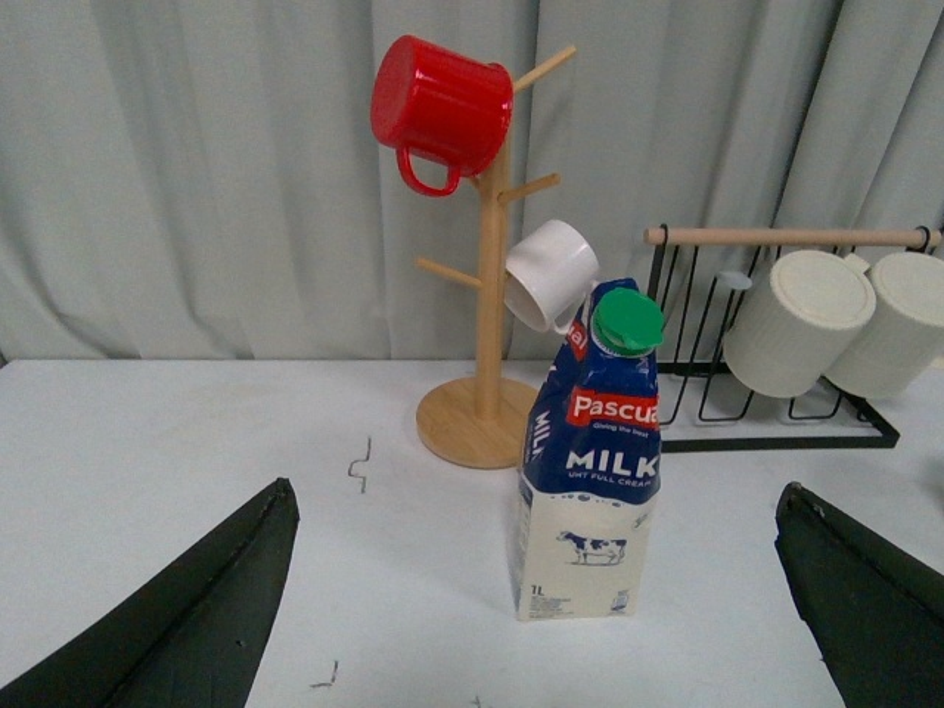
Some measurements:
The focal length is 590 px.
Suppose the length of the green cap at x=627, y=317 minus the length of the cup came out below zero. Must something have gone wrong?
no
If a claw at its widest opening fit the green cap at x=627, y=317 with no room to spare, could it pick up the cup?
no
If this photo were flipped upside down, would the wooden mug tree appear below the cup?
no
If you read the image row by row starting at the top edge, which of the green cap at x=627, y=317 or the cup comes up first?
the cup
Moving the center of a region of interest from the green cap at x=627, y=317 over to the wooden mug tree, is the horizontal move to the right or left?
left
